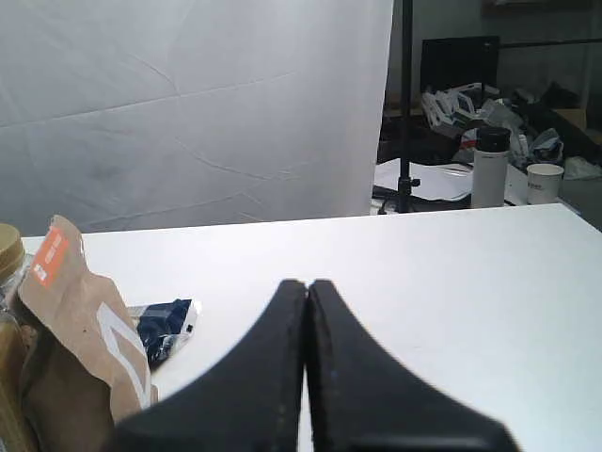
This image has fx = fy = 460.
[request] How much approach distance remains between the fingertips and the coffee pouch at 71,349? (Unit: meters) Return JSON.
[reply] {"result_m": 0.109}
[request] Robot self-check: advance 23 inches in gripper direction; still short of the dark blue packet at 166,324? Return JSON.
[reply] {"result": false}
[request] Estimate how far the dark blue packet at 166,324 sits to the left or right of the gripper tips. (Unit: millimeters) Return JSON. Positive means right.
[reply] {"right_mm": -128}
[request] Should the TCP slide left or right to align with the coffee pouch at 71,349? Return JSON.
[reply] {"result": "left"}
